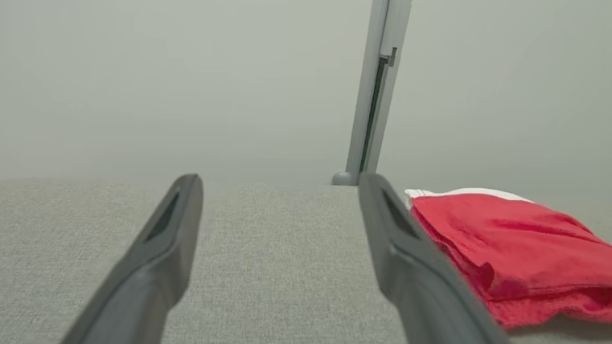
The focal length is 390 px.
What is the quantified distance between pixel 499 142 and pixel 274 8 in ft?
1.736

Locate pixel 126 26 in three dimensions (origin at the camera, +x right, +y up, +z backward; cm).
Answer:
(-31.7, 25.7, -67.0)

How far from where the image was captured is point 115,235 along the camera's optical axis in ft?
1.138

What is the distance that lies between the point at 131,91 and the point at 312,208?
48.2 centimetres

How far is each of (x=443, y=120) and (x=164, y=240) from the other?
788 millimetres

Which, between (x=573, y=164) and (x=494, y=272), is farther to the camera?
(x=573, y=164)

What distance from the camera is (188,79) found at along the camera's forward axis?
723 mm

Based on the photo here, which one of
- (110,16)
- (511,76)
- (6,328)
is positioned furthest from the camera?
(511,76)

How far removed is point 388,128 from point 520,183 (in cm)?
33.4

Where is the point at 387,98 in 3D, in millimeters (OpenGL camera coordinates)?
(156, 143, -771)

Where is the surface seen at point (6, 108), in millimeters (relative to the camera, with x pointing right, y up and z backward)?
(-565, 119, -705)

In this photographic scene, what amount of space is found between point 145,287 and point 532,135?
91.3 centimetres

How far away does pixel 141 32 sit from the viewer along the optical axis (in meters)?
0.677

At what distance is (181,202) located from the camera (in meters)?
0.091

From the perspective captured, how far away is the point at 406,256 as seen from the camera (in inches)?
3.05

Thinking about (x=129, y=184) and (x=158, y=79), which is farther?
(x=158, y=79)

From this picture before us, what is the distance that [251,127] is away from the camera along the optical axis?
2.555ft

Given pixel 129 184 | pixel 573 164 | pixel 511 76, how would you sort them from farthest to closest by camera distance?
pixel 573 164 → pixel 511 76 → pixel 129 184

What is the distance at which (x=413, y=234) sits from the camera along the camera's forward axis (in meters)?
0.085

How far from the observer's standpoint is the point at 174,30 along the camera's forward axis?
2.240 ft

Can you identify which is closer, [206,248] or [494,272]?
[494,272]

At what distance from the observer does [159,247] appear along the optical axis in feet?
0.251

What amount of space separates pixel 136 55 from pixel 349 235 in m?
0.541
